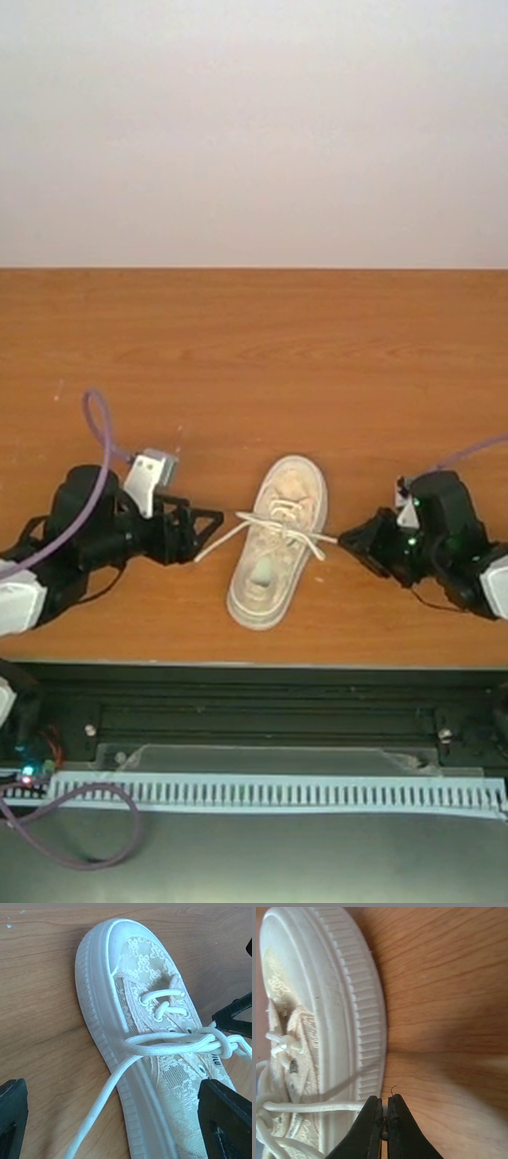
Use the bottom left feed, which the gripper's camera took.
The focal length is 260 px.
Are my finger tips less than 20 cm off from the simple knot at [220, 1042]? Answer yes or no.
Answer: yes
